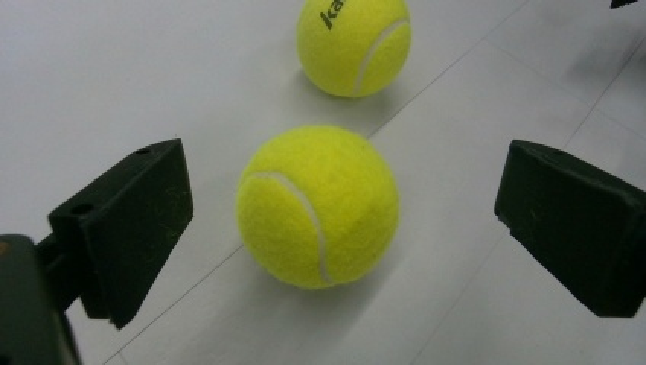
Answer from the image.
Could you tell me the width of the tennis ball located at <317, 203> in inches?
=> 2.3
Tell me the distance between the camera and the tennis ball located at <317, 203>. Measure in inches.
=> 4.2
